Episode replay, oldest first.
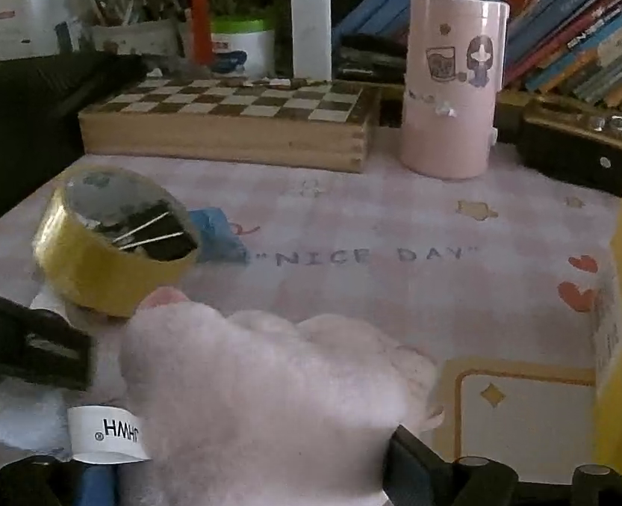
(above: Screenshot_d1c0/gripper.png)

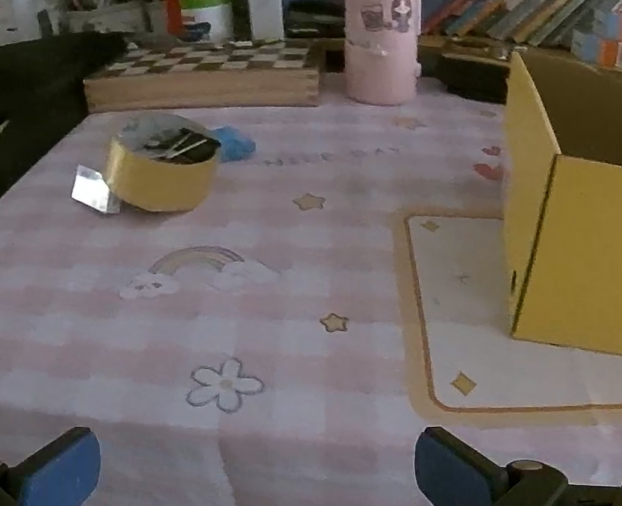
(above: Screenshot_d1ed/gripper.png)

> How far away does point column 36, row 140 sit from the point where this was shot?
About 55.4 centimeters.
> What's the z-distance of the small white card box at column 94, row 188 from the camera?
About 43.3 centimeters.
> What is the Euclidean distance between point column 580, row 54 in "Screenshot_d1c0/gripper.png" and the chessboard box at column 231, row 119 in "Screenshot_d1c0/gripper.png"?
About 43.3 centimeters.
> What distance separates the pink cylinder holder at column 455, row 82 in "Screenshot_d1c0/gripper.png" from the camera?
About 44.1 centimeters.
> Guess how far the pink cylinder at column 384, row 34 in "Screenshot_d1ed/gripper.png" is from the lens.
About 57.7 centimeters.
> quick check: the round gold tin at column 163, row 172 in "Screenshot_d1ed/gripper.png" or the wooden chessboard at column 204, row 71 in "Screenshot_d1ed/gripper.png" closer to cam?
The round gold tin.
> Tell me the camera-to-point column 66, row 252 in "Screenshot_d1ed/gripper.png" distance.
About 39.0 centimeters.
